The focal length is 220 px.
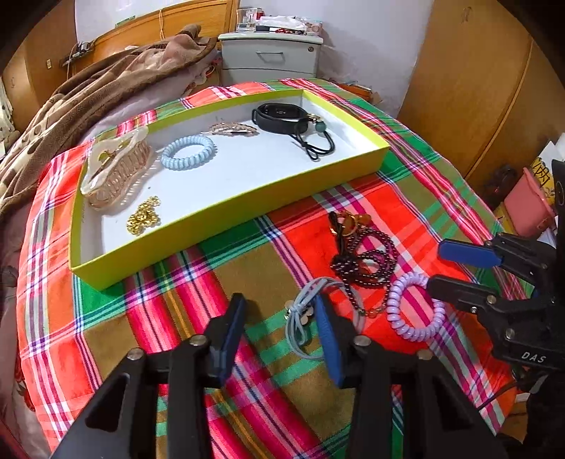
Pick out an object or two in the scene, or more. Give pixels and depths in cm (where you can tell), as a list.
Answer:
- gold chain (144,215)
- amber charm (348,222): 15.6 cm
- yellow tray (226,208): 12.8 cm
- grey elastic (307,318): 12.2 cm
- plaid cloth (148,318): 11.1 cm
- dark bead string (364,263)

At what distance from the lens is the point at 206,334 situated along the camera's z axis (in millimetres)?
84

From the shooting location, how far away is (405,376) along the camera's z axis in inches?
2.40

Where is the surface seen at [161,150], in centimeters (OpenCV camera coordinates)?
(-12.6, -9.9, 19.4)

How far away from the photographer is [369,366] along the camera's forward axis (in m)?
0.06

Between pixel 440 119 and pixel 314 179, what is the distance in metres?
1.06

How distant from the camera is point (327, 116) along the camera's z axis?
0.23m

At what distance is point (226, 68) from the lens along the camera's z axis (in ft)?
2.15

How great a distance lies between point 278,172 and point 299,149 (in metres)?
0.04

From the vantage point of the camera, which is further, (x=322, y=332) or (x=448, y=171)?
(x=448, y=171)

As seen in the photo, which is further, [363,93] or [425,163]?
[363,93]

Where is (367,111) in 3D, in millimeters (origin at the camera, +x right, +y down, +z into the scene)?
(141, -211, 282)

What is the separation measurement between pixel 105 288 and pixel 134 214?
64 millimetres

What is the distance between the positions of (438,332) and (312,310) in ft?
0.33

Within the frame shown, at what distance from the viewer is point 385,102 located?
1037 mm

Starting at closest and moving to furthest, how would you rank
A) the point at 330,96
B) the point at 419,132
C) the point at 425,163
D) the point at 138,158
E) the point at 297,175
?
the point at 297,175, the point at 138,158, the point at 425,163, the point at 330,96, the point at 419,132

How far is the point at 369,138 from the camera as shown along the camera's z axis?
19.1 cm

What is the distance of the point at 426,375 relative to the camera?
0.05m
